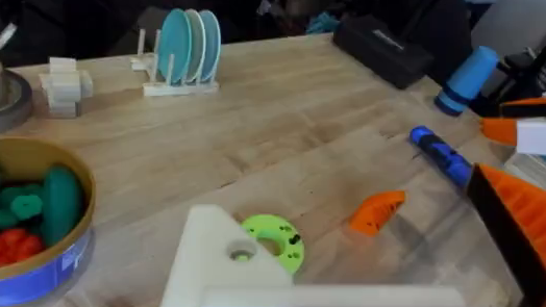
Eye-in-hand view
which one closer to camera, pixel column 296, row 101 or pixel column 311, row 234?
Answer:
pixel column 311, row 234
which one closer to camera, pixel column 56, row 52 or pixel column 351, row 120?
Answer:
pixel column 351, row 120
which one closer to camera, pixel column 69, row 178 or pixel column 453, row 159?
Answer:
pixel column 69, row 178
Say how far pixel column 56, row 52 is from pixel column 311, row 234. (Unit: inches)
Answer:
69
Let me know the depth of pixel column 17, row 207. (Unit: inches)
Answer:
14
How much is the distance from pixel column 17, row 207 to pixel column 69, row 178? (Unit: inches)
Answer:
2
